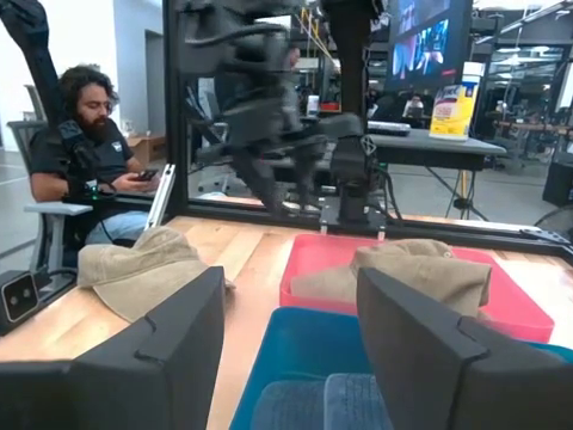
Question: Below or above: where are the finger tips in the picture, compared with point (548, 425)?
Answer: above

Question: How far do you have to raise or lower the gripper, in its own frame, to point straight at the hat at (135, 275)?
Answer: down 7.2 in

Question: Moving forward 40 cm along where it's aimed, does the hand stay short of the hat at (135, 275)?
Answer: no

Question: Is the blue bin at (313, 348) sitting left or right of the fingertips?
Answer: right

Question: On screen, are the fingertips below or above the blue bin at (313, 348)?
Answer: above

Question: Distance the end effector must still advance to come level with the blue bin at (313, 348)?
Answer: 7.9 in

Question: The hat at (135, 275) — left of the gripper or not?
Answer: yes

